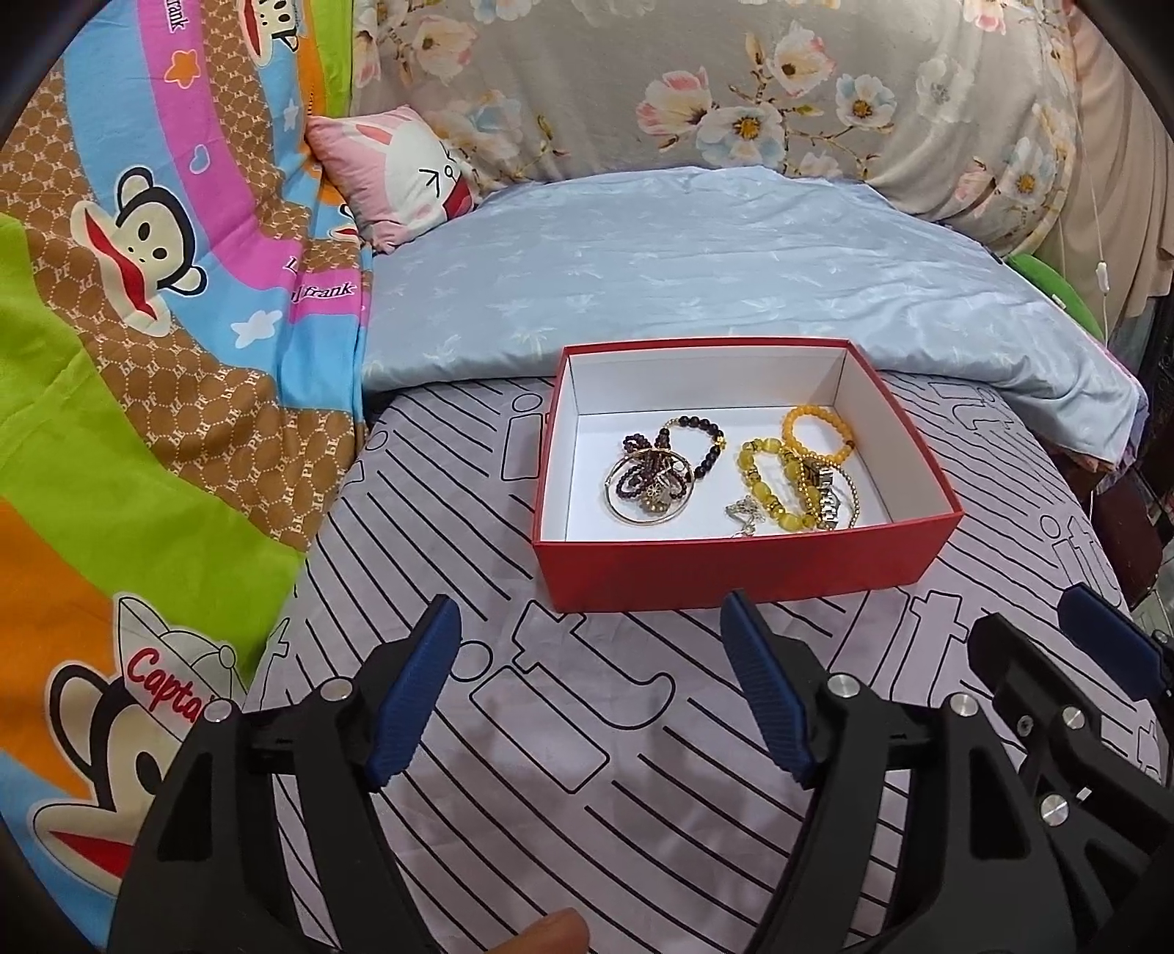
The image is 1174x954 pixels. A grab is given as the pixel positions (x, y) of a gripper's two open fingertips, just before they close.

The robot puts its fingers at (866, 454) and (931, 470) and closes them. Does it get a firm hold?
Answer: Yes

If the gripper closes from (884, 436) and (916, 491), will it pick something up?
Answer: No

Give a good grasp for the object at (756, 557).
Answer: [[539, 459], [577, 458]]

